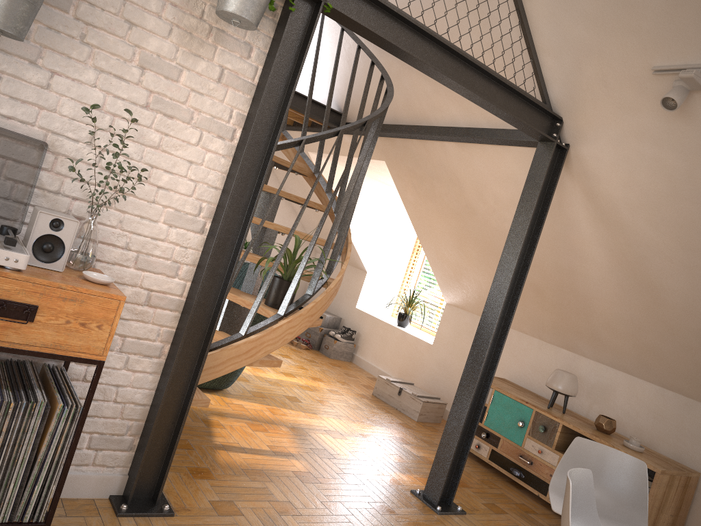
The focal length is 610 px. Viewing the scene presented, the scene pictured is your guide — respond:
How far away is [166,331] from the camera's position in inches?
104

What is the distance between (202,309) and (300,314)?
70cm

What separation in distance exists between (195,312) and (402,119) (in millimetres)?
2912

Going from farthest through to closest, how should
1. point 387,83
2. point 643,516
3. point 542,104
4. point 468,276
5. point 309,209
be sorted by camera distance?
point 309,209
point 468,276
point 387,83
point 542,104
point 643,516

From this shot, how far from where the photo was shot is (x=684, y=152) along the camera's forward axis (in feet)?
10.5

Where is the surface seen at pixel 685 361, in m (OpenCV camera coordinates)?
(2.29, 0.85, 4.14)

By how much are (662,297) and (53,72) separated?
3.70 m

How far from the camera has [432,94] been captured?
4.53 metres

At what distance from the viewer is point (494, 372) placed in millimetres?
3770

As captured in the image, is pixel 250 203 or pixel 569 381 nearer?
pixel 250 203

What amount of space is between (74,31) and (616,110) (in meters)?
2.74

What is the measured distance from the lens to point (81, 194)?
2358mm

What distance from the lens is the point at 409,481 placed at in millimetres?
3998

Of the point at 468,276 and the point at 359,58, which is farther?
the point at 468,276

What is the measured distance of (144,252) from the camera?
2.53 meters

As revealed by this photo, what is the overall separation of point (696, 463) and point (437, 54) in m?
3.33

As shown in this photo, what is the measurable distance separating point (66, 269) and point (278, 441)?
220 cm

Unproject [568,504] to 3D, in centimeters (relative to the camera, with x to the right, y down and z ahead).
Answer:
(70, 86, 196)

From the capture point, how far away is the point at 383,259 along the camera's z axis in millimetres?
7710

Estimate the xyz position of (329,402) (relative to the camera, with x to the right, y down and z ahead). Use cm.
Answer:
(-18, 143, 526)

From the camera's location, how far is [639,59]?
3.08 metres

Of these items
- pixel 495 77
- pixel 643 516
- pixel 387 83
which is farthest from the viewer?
pixel 387 83

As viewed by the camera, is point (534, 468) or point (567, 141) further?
point (534, 468)
